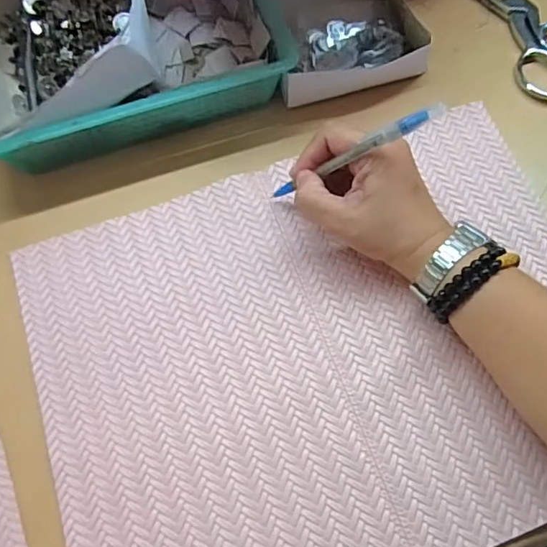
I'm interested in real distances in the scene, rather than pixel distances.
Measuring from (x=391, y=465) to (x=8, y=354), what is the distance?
27.2cm

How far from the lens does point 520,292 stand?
1.015ft

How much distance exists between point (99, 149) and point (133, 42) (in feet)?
0.312

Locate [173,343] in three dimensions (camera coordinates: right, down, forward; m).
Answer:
(-0.070, 0.050, 0.381)

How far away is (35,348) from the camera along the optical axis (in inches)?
15.20

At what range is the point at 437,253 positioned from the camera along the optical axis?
1.109 feet

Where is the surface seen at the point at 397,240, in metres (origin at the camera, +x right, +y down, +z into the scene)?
(0.081, -0.021, 0.346)

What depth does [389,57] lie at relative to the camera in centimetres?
44.8

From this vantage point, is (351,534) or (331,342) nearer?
(351,534)

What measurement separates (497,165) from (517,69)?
97 millimetres

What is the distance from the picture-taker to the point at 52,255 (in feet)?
1.353

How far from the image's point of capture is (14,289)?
403 millimetres

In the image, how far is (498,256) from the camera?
32.6 centimetres

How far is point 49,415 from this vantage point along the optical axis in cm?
36.8

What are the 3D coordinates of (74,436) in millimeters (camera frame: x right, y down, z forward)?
(-132, 109, 361)

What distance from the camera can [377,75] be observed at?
0.450 meters

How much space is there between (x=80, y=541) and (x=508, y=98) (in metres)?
0.461

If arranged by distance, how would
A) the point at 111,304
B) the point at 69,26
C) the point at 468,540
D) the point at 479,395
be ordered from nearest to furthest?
the point at 468,540
the point at 479,395
the point at 111,304
the point at 69,26

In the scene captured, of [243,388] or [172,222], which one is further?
[172,222]

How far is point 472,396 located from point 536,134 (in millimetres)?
231

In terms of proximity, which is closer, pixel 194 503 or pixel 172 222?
pixel 194 503

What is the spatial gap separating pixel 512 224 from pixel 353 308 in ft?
0.452

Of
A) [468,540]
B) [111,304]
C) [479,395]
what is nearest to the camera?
[468,540]
